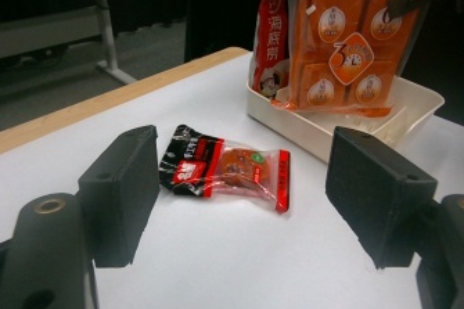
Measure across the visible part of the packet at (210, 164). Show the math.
Physical size ≈ 15.3 cm
Endpoints: (164, 157), (288, 178)
Size in pixels = √((288 - 164)² + (178 - 157)²) = 126 px
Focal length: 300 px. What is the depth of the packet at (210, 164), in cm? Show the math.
Distance = focal length · physical size / size in pixels = 300 · 15.3 / 126 = 36.4 cm
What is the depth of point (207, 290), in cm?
26.4
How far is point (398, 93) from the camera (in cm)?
41.8
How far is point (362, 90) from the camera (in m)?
0.389
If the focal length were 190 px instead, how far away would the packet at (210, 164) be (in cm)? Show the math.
Distance = focal length · physical size / size in pixels = 190 · 15.3 / 126 = 23.1 cm
